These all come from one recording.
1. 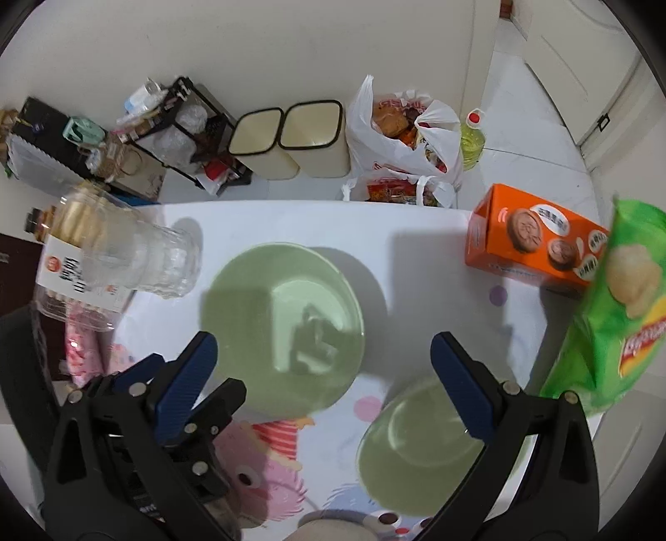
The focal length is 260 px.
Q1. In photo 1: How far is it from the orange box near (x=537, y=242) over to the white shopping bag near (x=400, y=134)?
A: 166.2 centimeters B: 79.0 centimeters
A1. B

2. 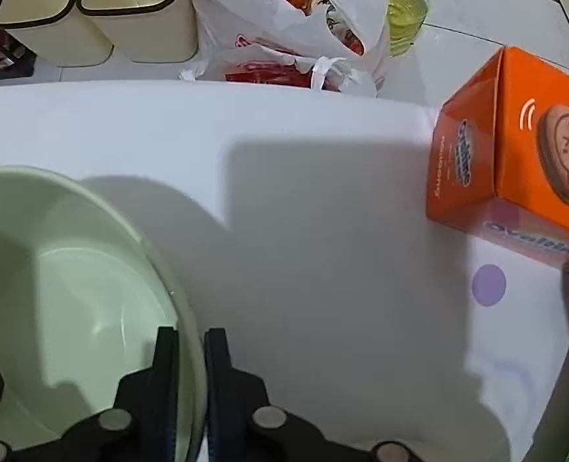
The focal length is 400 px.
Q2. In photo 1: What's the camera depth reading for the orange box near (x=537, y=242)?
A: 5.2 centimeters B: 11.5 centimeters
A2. B

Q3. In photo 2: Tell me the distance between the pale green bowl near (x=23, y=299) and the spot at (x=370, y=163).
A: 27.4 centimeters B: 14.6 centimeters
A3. B

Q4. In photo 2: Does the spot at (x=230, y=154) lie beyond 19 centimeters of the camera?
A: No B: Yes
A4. A

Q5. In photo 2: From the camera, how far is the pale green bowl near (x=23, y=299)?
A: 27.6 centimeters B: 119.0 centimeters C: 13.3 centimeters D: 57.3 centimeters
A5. C

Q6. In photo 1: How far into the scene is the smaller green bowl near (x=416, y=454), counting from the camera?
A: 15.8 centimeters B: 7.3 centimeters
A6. A

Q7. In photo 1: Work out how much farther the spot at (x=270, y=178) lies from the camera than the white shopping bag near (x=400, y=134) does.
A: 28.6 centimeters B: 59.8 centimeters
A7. A

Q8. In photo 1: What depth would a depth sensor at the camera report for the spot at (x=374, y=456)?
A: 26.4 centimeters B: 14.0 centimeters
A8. B

